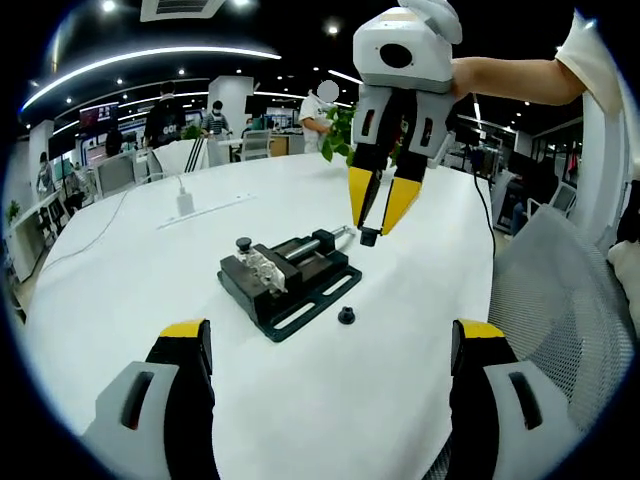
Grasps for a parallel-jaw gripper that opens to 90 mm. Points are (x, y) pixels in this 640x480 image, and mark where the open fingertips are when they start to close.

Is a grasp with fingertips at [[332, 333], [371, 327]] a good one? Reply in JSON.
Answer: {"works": false, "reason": "misses"}

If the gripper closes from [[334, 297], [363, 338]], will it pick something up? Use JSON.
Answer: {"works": true}

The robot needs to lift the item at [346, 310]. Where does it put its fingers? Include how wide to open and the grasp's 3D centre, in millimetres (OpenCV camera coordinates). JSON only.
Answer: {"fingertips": [[327, 319], [364, 313]], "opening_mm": 42, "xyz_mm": [20, 91, 214]}

